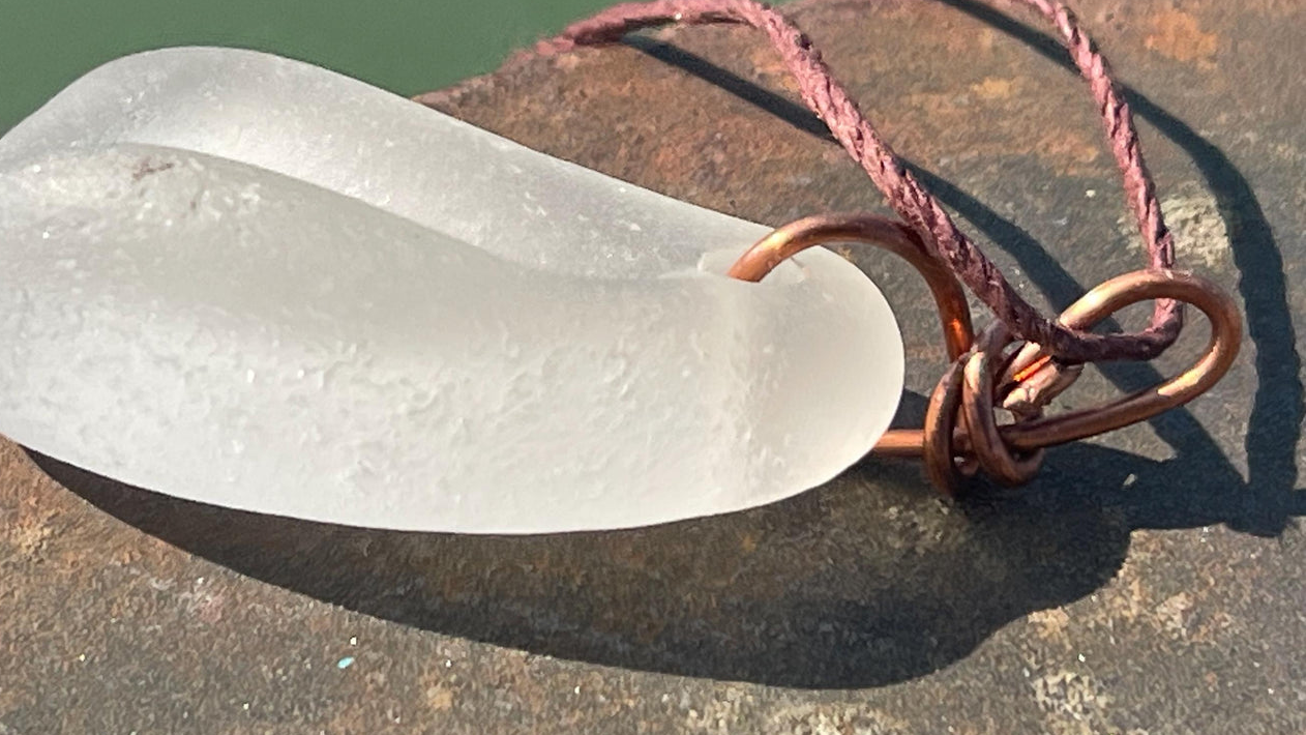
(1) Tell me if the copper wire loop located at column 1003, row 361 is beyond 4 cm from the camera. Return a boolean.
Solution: true
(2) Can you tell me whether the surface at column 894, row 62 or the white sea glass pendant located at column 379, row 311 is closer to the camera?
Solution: the white sea glass pendant located at column 379, row 311
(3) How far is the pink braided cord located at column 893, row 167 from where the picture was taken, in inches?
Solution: 3.0 in
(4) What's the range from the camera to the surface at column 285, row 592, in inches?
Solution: 3.0 in
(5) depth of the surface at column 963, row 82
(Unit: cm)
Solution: 9.4 cm
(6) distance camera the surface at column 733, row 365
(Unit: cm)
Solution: 7.2 cm
